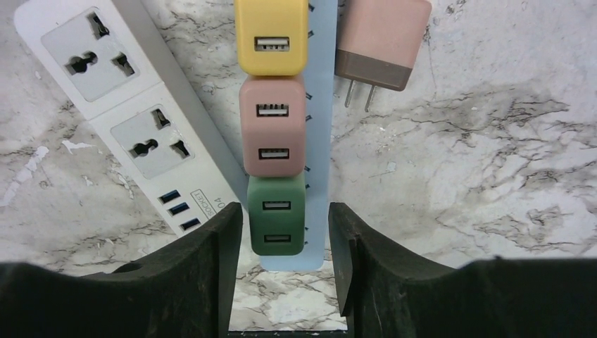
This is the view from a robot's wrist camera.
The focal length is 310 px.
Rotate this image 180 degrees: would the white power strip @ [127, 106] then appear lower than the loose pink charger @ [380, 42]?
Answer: No
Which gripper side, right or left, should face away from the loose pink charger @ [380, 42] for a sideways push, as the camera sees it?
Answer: Left
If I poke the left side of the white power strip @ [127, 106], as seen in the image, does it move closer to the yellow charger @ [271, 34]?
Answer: Yes
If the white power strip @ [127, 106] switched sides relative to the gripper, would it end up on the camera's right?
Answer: Yes
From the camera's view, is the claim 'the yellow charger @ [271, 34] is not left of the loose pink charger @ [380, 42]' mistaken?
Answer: Yes
